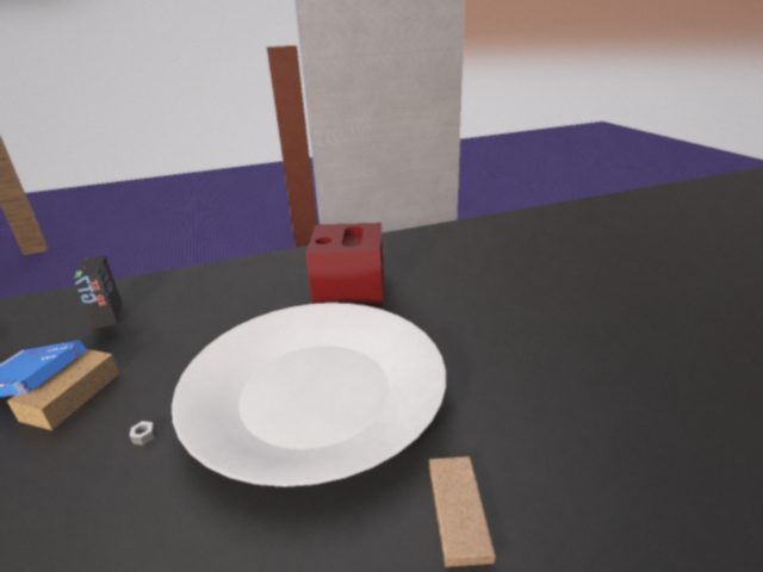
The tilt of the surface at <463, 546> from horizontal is 0°.
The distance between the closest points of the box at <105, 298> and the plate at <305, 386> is 15.4 cm.
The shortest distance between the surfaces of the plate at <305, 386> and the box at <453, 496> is 1.9 cm.
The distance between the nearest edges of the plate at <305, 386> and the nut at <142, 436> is 2.5 cm.
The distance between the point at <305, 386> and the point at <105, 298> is 26.2 cm.
